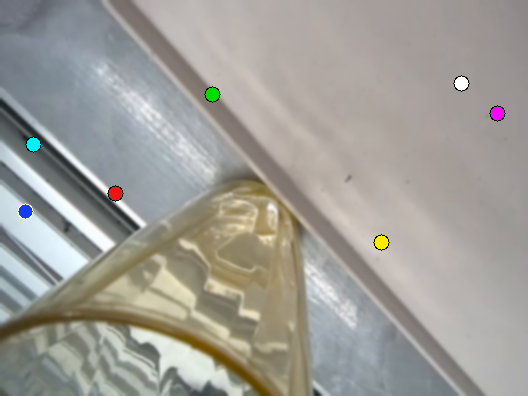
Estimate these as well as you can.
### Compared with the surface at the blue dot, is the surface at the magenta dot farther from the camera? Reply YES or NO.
NO

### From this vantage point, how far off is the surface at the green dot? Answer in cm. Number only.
19.9

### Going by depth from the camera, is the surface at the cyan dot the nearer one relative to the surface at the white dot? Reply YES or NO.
NO

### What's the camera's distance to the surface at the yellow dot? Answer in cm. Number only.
20.7

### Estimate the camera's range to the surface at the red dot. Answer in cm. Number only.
22.6

